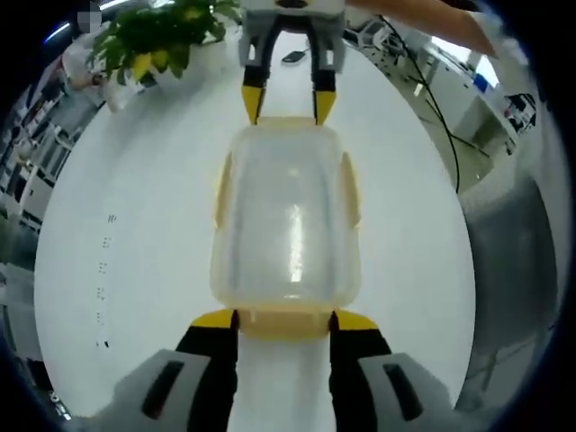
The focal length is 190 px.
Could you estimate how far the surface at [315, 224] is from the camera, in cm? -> 19.0
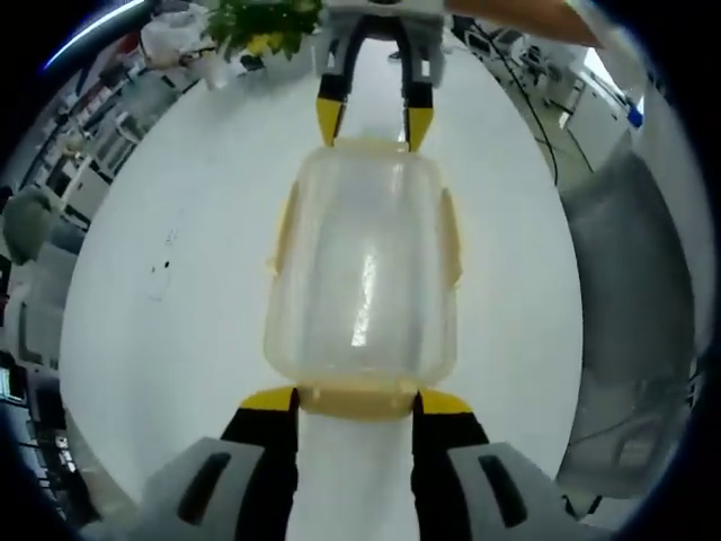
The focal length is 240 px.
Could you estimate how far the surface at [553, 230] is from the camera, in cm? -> 24.1
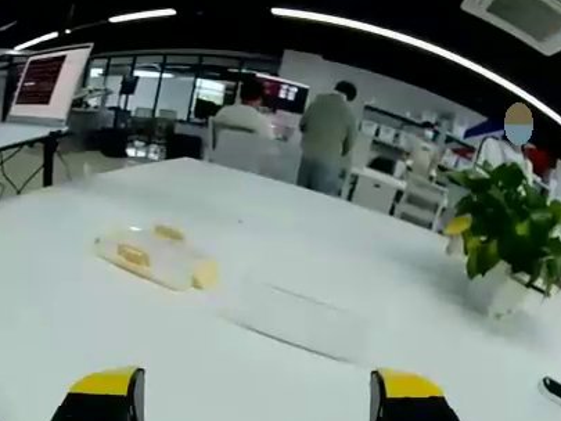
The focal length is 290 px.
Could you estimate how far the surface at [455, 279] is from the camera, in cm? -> 66.4
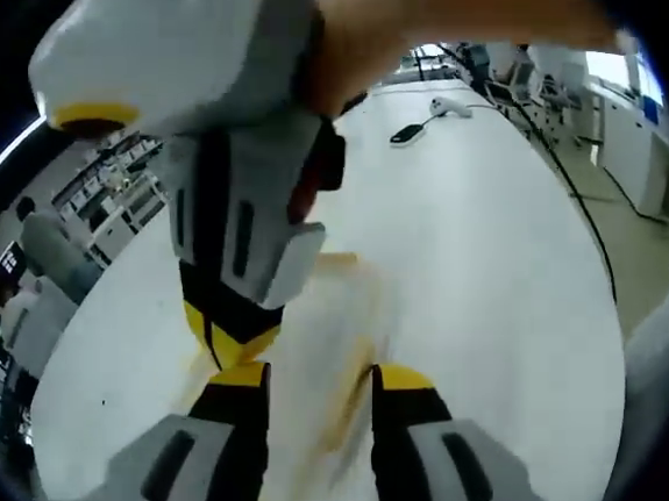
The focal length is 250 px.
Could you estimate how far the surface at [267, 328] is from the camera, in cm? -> 9.5
